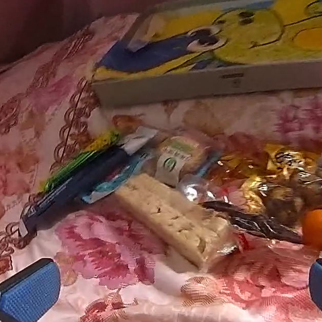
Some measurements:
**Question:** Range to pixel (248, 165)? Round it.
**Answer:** 0.37 m

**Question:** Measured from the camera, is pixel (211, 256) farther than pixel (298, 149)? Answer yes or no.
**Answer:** no

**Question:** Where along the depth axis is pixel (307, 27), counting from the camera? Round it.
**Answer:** 0.47 m

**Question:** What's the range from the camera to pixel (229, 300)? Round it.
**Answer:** 0.25 m

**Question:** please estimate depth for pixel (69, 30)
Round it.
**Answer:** 0.82 m

